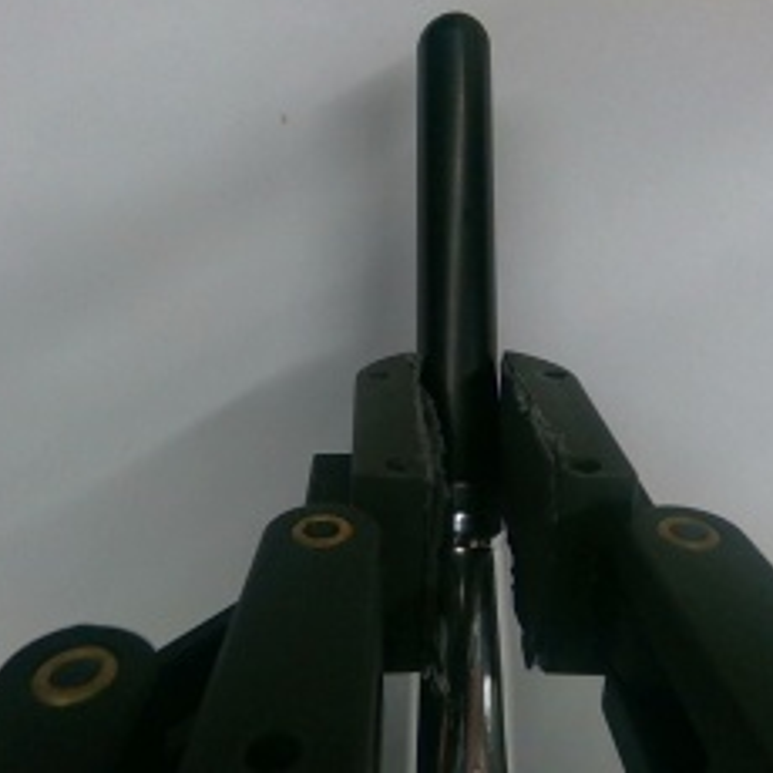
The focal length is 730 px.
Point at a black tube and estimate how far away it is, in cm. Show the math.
Position in the image: (452, 52)
Edges: (457, 15), (457, 512)
Apparent size = 512 - 15 = 497 px
Physical size ≈ 6.4 cm
Distance = focal length · physical size / apparent size = 730 · 6.4 / 497 = 9.4 cm
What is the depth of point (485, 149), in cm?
9.5
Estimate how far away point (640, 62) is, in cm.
14.0
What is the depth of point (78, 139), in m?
0.14
